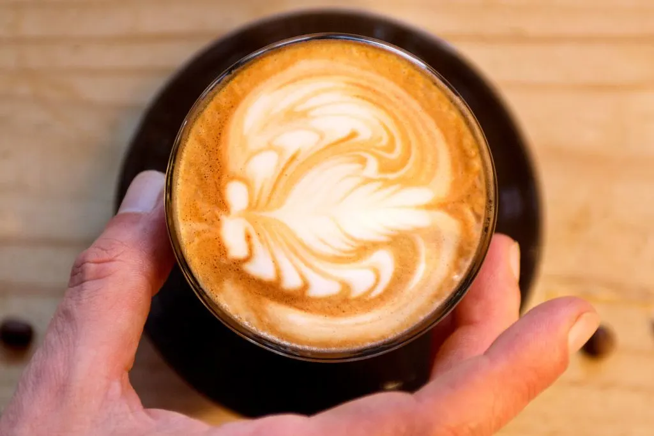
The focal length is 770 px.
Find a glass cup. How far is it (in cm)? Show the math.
Position in the image: (418, 325)
Endpoints: (170, 232), (497, 197)
Apparent size = sqrt((497 - 170)^2 + (232 - 197)^2) = 329 px
Physical size ≈ 9.1 cm
Distance = focal length * physical size / apparent size = 770 * 9.1 / 329 = 21.3 cm
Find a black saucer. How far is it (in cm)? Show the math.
Position in the image: (264, 367)
Endpoints: (205, 393), (440, 40)
Apparent size = sqrt((440 - 205)^2 + (393 - 40)^2) = 424 px
Physical size ≈ 13.9 cm
Distance = focal length * physical size / apparent size = 770 * 13.9 / 424 = 25.2 cm
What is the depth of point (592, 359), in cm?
25.9
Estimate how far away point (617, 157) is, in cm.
26.8
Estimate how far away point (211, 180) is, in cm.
21.7
